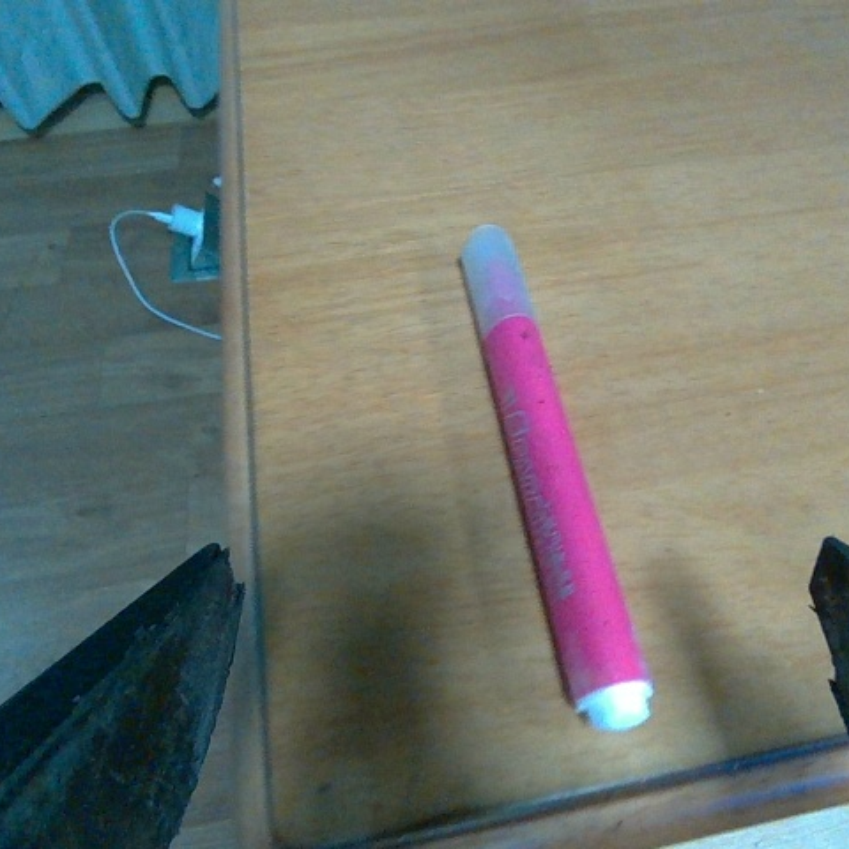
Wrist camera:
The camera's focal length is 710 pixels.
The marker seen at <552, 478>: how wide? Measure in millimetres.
16
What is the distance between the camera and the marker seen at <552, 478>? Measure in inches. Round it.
6
